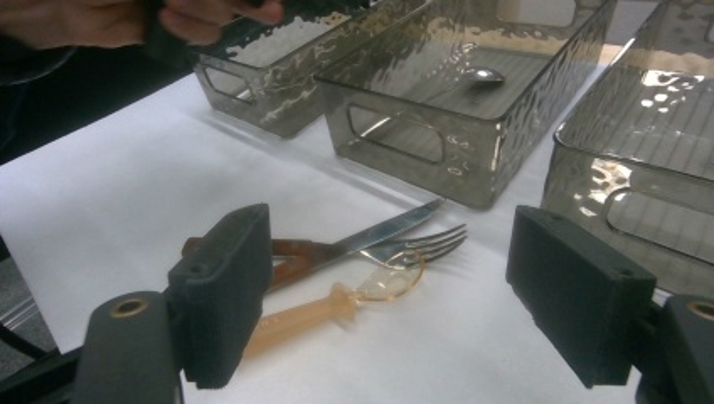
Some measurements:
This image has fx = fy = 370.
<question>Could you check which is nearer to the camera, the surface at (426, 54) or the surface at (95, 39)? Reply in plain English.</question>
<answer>Comparing the surface at (426, 54) with the surface at (95, 39), the nearer to the camera is the surface at (95, 39).</answer>
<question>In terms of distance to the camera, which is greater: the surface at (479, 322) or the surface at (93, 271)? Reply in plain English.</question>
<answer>In terms of distance to the camera, between the surface at (479, 322) and the surface at (93, 271) the larger belongs to the surface at (93, 271).</answer>
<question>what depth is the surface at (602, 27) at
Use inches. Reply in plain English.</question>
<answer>From the lens, the surface at (602, 27) is about 13.0 in away.</answer>
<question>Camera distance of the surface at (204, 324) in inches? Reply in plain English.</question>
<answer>Judging by eye, the surface at (204, 324) is 2.6 in from the camera.</answer>
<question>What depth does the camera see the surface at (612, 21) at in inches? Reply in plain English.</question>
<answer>The estimated depth of the surface at (612, 21) from the camera is 14.2 in.</answer>
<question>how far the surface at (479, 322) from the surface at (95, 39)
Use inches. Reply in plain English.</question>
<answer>The distance of the surface at (479, 322) from the surface at (95, 39) is about 12.1 in.</answer>
